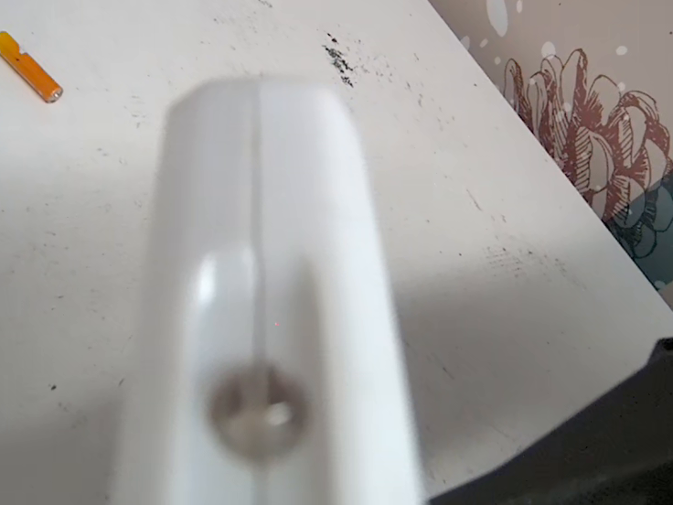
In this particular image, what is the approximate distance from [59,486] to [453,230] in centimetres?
34.0

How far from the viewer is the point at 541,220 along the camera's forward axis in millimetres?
599

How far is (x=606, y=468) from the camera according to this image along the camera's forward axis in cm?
12.8

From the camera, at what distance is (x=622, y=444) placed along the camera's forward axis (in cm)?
13.0

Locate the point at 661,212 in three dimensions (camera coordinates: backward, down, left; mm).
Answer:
(-711, -46, -352)

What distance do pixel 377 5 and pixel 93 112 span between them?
0.432 meters

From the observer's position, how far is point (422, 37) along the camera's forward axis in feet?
2.301

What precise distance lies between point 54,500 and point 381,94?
41.9 cm

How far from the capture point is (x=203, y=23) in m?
0.441

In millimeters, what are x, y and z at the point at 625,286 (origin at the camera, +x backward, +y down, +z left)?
(-624, 26, -272)

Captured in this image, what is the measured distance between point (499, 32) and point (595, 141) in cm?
18.0

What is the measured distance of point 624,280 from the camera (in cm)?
63.2

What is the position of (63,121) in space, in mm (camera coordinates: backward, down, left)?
(-307, -65, 144)

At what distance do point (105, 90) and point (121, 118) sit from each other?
0.021m

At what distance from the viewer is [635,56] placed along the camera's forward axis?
0.699m

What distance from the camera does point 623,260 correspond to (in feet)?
2.162

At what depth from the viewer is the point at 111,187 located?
11.95 inches
